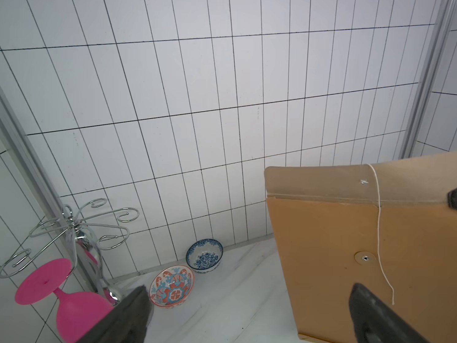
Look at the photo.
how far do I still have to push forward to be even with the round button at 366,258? ~12.2 centimeters
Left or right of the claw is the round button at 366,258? right
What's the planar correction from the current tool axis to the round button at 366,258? 15.3 centimeters to the right, 11.2 centimeters down
